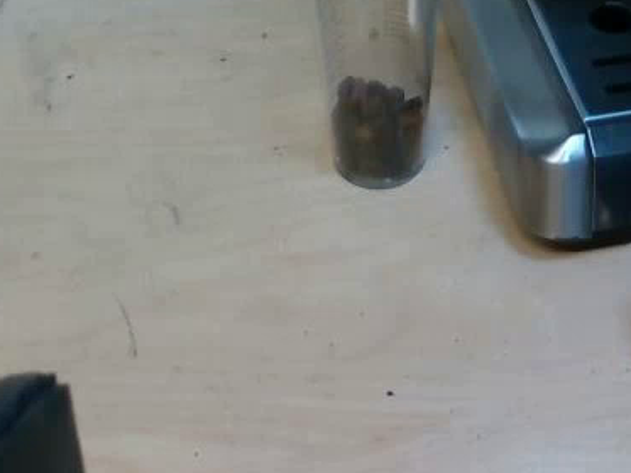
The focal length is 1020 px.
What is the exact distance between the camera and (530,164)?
14.82 inches

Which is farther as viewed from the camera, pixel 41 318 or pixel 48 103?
pixel 48 103

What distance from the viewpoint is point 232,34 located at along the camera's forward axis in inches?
19.83

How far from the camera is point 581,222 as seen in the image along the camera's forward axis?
38.3 cm

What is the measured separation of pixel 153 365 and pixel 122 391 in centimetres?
1.4

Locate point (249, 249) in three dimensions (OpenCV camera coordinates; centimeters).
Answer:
(-2.7, 0.5, 41.9)

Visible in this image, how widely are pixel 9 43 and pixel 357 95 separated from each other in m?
0.208

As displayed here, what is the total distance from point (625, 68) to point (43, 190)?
24.7 centimetres

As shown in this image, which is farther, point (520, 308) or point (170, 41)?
point (170, 41)

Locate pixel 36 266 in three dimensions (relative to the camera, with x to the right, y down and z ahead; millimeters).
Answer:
(-113, 12, 421)

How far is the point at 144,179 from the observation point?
0.447 m

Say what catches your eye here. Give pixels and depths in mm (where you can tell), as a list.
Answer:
- beans [381,122]: 405 mm
- measuring glass [373,32]
- counter [141,218]: 433 mm

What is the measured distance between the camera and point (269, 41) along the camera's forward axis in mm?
499

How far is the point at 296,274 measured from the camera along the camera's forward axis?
409 mm

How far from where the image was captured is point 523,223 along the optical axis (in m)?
0.401

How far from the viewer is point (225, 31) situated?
0.506m

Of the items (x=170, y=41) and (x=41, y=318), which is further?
(x=170, y=41)

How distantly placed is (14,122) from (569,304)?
0.856 ft
